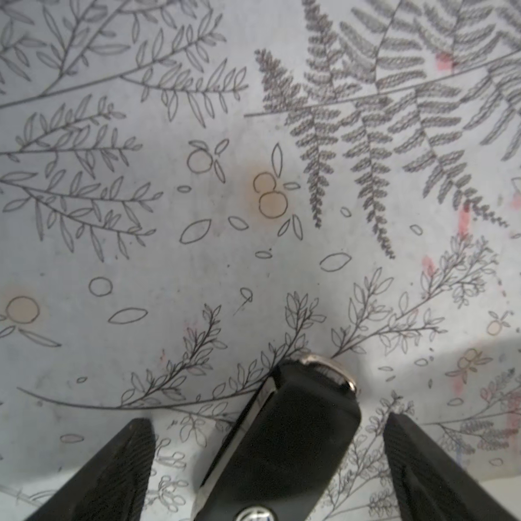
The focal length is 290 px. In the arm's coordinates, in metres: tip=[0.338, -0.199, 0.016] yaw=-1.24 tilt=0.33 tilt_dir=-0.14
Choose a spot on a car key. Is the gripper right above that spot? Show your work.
Car key: pixel (297, 406)
Spot straight below the gripper: (264, 428)
Error right in the image: about 0.009 m
Error up in the image: about 0.012 m
Image right, in the arm's axes = (cos(yaw), sin(yaw)) = (cos(-1.24), sin(-1.24)) = (0.325, -0.946)
Image up, in the arm's axes = (-sin(yaw), cos(yaw)) = (0.946, 0.325)
Move = error right * image right + error up * image up = 0.009 * (0.325, -0.946) + 0.012 * (0.946, 0.325) = (0.014, -0.005) m
Goal = tip + move = (0.338, -0.199) + (0.014, -0.005) = (0.352, -0.204) m
Distance to move = sqrt(0.014^2 + (-0.005)^2) = 0.015 m
Lined up (within 0.02 m)? 0.015 < 0.02, so yes
